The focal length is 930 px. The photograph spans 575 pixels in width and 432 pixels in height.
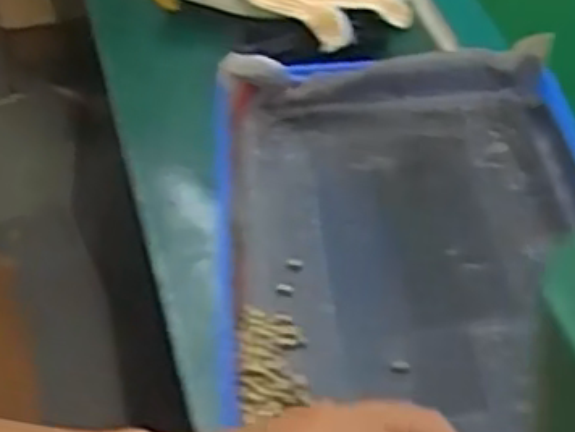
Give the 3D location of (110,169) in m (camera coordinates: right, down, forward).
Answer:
(-0.274, -0.079, 1.612)

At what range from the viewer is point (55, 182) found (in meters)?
1.690

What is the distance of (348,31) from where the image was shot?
73.8cm

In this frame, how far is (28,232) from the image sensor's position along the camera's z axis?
1704 millimetres

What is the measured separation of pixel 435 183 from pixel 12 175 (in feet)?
4.184

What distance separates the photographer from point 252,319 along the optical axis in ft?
1.817

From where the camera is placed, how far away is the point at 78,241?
1.650 m

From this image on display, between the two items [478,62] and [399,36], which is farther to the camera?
[399,36]

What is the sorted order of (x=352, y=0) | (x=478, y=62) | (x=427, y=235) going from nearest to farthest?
(x=427, y=235), (x=478, y=62), (x=352, y=0)

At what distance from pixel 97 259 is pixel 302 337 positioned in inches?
44.38

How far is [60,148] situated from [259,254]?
45.97 inches

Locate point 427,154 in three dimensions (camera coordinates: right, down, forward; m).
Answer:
(0.096, -0.042, 0.641)

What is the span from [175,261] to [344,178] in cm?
12.2

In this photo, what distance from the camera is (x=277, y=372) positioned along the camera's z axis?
1.725 feet

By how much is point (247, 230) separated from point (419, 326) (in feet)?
0.428

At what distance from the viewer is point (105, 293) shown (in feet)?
5.310

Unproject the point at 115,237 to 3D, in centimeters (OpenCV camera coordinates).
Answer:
(-26.3, 3.0, 160.7)

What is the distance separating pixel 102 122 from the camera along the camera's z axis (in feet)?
5.284

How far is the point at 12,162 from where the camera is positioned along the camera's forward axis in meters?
1.794

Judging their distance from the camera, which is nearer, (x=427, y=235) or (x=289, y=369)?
(x=289, y=369)

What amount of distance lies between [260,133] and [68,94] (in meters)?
1.039

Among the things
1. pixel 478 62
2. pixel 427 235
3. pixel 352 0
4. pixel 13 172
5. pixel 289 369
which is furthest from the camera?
pixel 13 172

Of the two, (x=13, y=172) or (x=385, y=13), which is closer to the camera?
(x=385, y=13)
